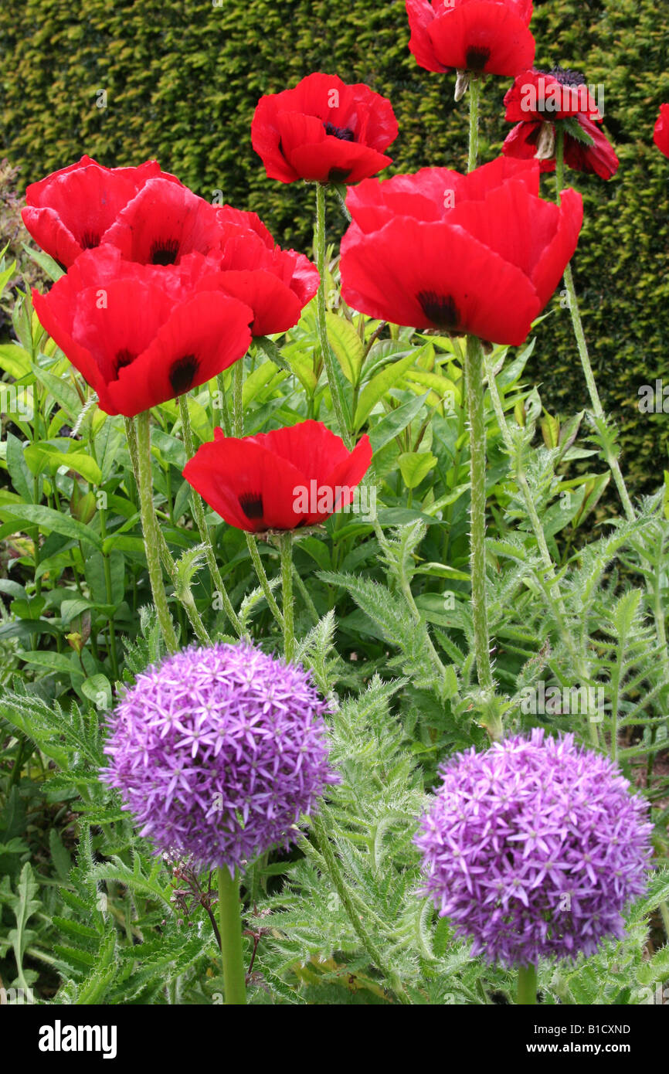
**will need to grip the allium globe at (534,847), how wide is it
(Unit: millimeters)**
105

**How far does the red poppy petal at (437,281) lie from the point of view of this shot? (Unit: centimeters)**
78.5

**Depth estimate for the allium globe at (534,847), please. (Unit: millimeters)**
693

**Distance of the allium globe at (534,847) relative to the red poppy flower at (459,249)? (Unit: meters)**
0.288

